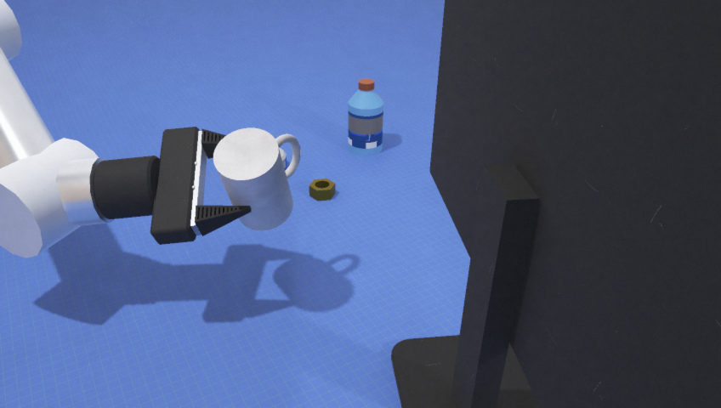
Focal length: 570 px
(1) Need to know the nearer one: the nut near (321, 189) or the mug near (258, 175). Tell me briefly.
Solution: The nearer one is the mug.
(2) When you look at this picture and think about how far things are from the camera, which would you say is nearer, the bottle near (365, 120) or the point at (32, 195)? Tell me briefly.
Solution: The point at (32, 195) is nearer.
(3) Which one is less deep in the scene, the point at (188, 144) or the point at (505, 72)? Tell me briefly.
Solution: The point at (505, 72) is closer to the camera.
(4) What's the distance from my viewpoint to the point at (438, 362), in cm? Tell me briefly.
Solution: Its depth is about 63.7 centimetres.
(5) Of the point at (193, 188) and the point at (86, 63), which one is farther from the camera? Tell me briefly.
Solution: The point at (86, 63) is the farther one.
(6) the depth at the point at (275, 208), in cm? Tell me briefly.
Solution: The camera is 66.3 centimetres from the point at (275, 208).
